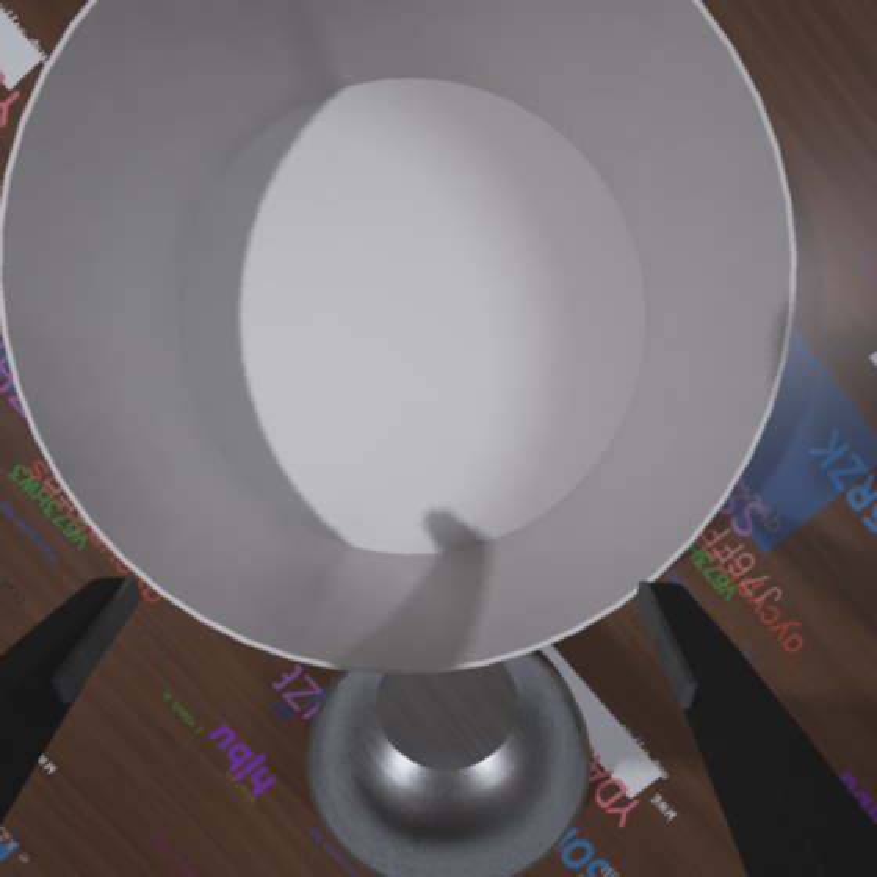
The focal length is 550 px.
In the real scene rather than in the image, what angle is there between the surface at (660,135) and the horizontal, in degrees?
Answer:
85
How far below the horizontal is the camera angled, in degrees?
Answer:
84
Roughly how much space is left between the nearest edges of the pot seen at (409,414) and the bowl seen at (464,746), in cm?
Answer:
0.8
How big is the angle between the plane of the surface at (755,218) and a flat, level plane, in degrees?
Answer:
88
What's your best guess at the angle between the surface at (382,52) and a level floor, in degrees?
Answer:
82
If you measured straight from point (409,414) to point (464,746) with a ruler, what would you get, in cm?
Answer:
14.3
